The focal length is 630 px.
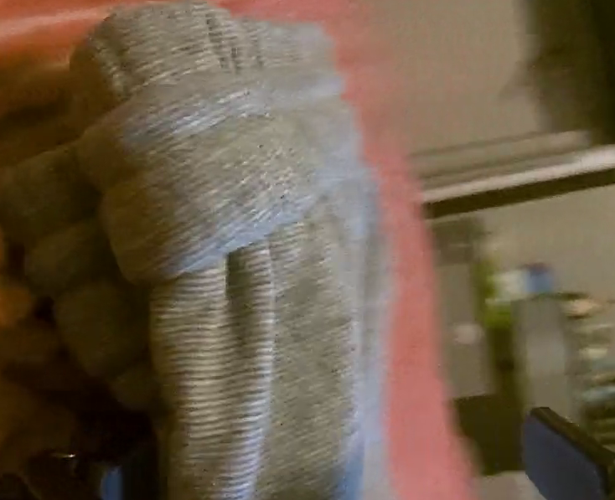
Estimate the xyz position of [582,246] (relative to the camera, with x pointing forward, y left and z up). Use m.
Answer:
(1.994, -0.928, 0.016)

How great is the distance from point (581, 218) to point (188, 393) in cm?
208.2

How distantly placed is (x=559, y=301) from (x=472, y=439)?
0.539 metres

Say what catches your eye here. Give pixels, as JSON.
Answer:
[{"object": "grey fabric", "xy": [217, 232]}]

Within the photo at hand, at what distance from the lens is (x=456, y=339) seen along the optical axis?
1.745 metres

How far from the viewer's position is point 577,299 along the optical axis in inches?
78.54

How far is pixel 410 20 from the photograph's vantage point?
6.417 feet

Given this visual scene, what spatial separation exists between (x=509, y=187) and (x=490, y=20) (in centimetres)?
59.7

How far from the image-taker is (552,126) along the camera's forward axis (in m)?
1.980

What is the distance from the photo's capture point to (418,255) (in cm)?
53.8

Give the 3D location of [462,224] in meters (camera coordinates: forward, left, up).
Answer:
(1.902, -0.474, 0.079)

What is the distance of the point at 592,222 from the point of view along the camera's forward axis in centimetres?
196.3

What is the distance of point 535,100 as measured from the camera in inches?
77.72

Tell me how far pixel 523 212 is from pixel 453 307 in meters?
0.496

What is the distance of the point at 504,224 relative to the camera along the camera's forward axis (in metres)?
2.013
